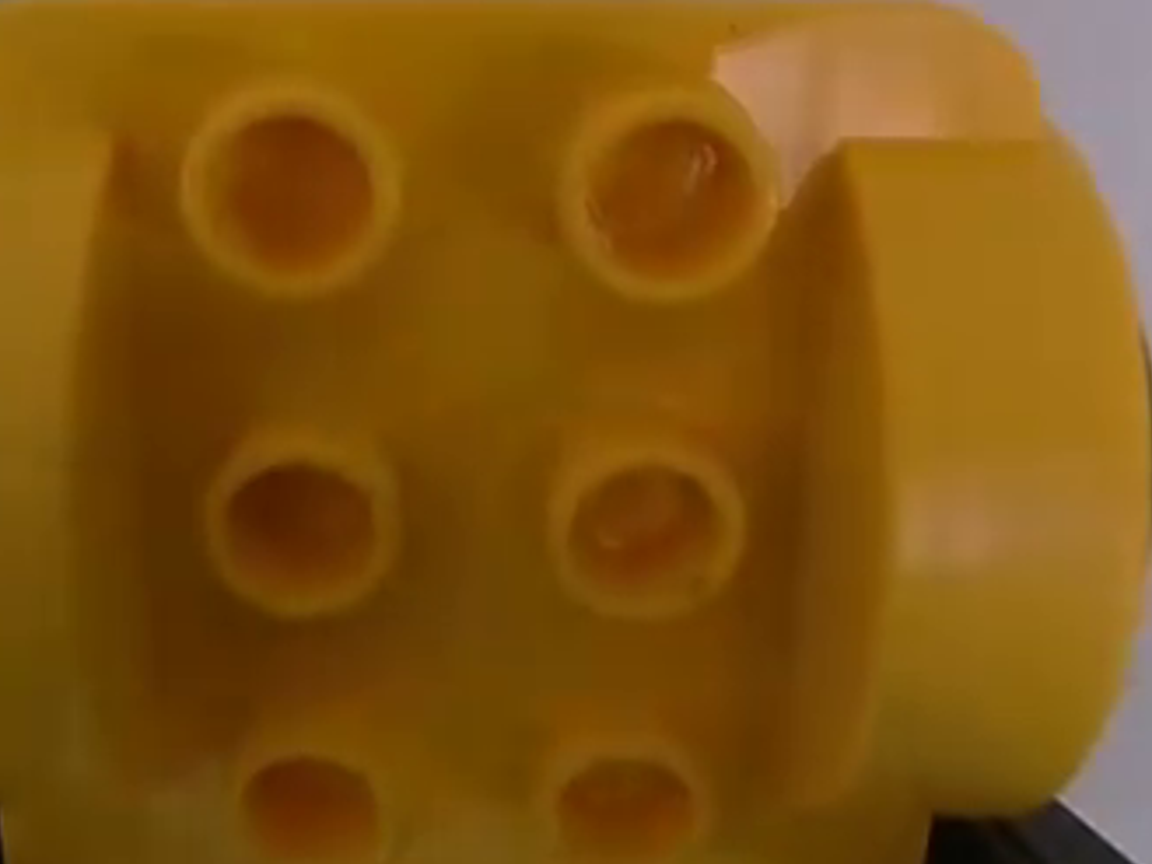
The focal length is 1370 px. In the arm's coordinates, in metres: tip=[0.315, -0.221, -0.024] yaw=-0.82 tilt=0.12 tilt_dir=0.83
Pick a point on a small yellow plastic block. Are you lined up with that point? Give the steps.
Small yellow plastic block: at (467, 480)
Going straight down, the gripper lands at: (460, 813)
Error right in the image ≈ 0.000 m
Error up in the image ≈ 0.034 m
Image right, in the arm's axes = (cos(yaw), sin(yaw)) = (cos(-0.82), sin(-0.82)) = (0.682, -0.731)
Image up, in the arm's axes = (-sin(yaw), cos(yaw)) = (0.731, 0.682)
Move = error right · image right + error up · image up = 0.000 · (0.682, -0.731) + 0.034 · (0.731, 0.682) = (0.025, 0.023) m
Goal = tip + move = (0.315, -0.221) + (0.025, 0.023) = (0.340, -0.198) m
Distance to move = √(0.025² + 0.023²) = 0.034 m
Lined up (within 0.02 m)? 0.034 ≥ 0.02, so no
